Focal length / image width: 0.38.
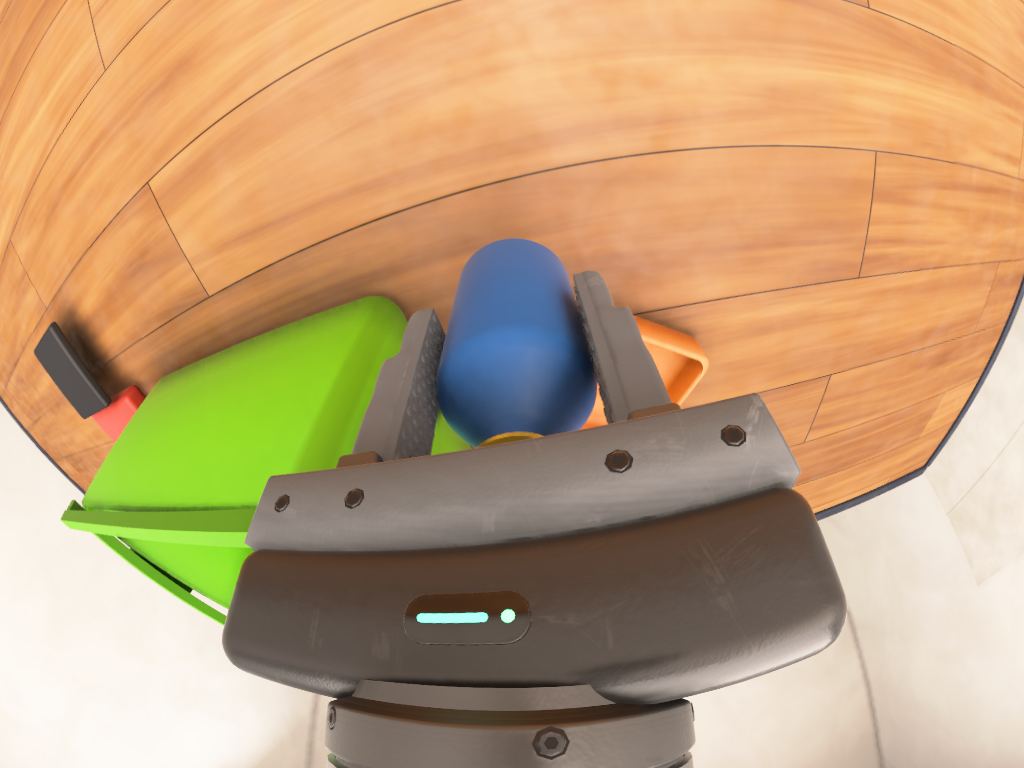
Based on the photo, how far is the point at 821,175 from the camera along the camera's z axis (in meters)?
0.196

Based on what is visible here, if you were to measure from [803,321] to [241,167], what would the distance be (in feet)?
1.543

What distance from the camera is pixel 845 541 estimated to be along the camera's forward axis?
157.7 centimetres

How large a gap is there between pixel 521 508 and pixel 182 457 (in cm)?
24.6

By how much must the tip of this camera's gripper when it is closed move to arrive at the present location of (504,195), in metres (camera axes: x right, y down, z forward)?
(-0.003, -0.090, 0.075)

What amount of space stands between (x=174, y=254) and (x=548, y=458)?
0.358m

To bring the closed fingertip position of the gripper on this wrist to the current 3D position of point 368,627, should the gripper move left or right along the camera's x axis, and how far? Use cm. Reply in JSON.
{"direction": "left", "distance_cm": 2.0}

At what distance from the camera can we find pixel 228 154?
18.8 cm

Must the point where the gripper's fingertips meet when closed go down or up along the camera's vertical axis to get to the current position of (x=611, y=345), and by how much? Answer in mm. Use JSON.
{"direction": "down", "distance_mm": 18}

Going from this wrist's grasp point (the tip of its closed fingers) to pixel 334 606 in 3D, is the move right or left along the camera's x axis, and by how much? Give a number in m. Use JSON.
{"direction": "left", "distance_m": 0.028}

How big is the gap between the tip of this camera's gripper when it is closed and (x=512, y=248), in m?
0.033

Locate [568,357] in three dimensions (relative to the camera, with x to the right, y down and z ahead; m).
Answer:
(0.017, -0.008, 0.117)

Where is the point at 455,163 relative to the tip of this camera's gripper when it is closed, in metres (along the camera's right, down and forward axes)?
(-0.033, -0.106, 0.060)

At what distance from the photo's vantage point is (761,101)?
0.558ft

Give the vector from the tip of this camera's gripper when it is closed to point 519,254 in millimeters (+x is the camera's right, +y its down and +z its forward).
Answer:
(5, -26, 7)

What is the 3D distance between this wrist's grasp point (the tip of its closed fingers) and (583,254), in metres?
0.129

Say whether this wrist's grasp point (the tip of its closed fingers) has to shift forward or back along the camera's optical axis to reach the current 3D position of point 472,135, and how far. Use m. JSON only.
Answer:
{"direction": "forward", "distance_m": 0.048}

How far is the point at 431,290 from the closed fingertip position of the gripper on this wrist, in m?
0.138

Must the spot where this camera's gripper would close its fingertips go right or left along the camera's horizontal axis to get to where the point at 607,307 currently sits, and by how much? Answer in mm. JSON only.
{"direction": "right", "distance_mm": 31}

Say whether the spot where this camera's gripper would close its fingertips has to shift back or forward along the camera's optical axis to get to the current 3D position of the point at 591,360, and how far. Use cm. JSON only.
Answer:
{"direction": "back", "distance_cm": 2.5}
